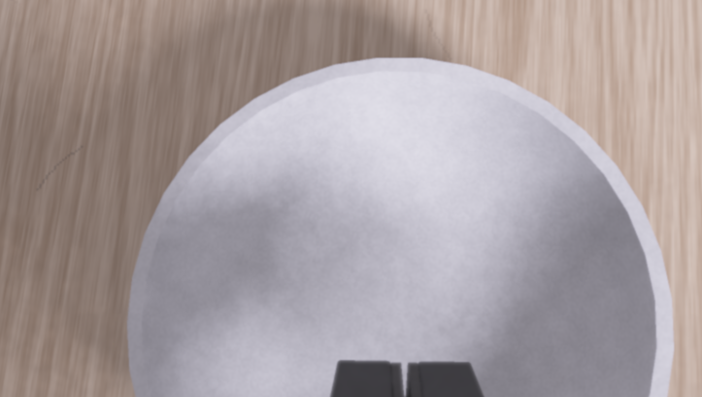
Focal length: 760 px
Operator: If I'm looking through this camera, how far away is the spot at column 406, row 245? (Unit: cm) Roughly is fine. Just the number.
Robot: 17
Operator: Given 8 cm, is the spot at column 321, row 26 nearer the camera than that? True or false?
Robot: False.
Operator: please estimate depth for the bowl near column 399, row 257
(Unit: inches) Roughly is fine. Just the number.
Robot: 7
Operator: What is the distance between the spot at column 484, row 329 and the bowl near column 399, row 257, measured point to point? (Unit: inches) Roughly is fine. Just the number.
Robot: 1
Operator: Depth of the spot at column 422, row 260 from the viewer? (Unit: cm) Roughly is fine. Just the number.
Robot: 17
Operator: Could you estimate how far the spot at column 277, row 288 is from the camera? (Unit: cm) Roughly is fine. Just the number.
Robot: 17
